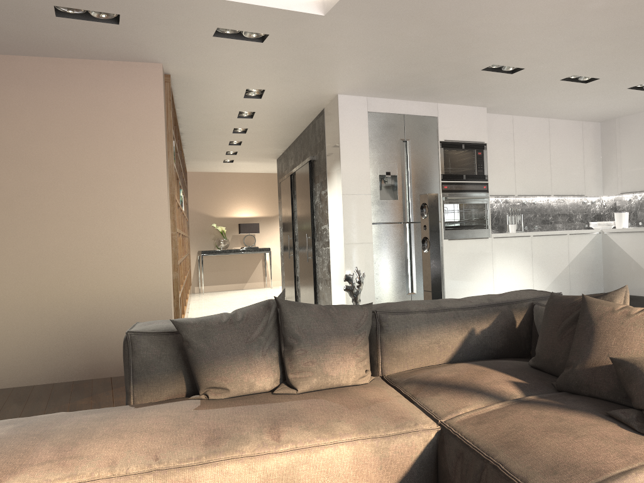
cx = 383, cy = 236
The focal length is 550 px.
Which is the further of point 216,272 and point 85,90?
point 216,272

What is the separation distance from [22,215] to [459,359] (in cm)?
353

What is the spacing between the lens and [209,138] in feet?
25.7

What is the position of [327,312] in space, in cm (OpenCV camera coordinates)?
(-23, 32, 233)

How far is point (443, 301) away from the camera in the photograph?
2.78m

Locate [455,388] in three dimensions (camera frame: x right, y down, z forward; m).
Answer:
(0.28, 0.59, 2.15)

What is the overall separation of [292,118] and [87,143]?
2797mm

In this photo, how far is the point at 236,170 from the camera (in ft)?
37.5

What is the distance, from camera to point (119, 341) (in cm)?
438

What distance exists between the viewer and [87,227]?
14.2ft

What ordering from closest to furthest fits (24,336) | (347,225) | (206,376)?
(206,376) < (24,336) < (347,225)

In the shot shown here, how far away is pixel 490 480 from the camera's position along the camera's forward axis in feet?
5.04

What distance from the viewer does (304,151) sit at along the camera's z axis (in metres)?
7.55

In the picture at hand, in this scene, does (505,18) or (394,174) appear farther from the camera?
(394,174)

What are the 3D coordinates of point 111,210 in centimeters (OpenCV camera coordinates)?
(-214, -20, 437)

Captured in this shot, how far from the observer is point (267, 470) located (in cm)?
169

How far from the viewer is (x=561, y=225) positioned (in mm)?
7858

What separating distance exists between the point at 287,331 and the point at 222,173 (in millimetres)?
10066

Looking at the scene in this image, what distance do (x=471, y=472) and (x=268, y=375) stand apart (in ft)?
3.05

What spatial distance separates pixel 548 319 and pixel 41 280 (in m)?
3.79

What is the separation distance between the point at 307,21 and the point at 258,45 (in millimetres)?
611

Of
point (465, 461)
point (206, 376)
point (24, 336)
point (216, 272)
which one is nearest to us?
point (465, 461)

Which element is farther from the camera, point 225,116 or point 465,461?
point 225,116
